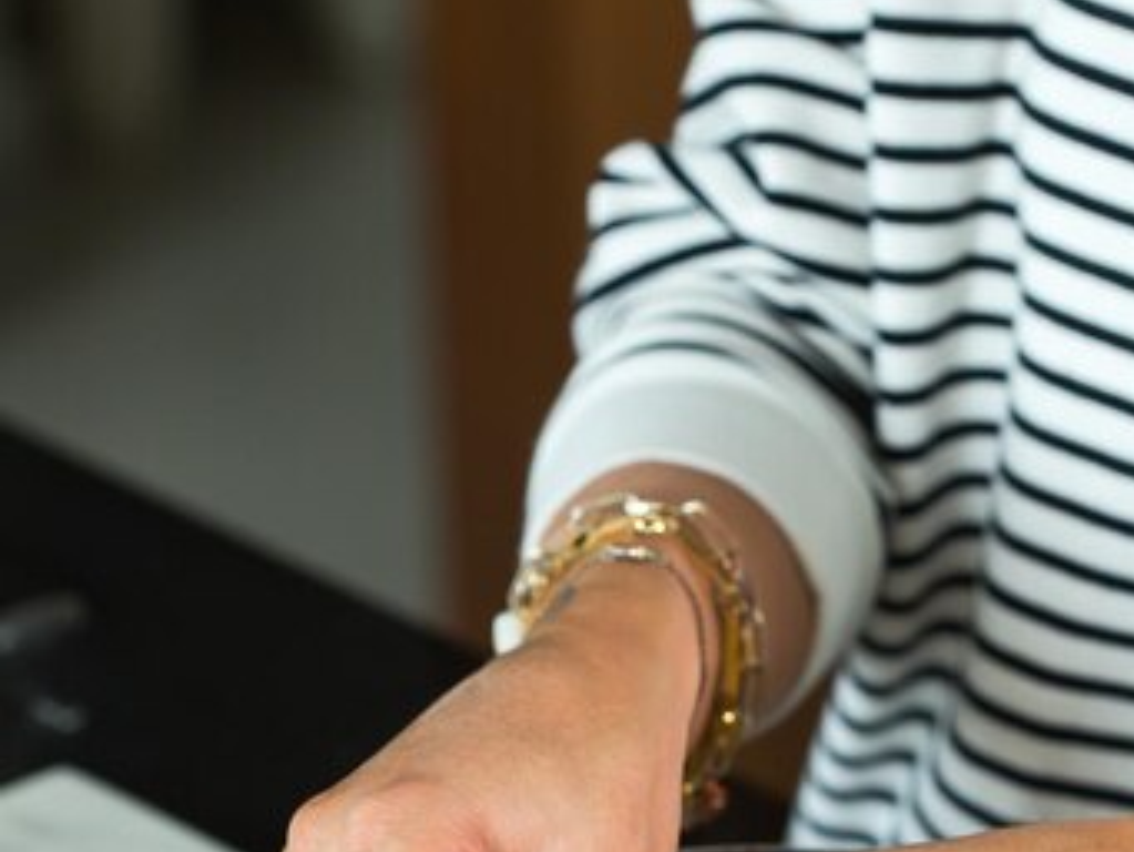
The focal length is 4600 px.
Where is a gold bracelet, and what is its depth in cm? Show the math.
Location: (726, 594)
Edges: (580, 507), (746, 730)
Apparent size = √((746 − 580)² + (730 − 507)²) = 278 px
Real size ≈ 7.2 cm
Depth = focal length × real size / apparent size = 4600 × 7.2 / 278 = 119.1 cm
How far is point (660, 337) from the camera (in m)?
1.294
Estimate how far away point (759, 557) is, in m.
1.241
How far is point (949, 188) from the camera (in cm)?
127.4
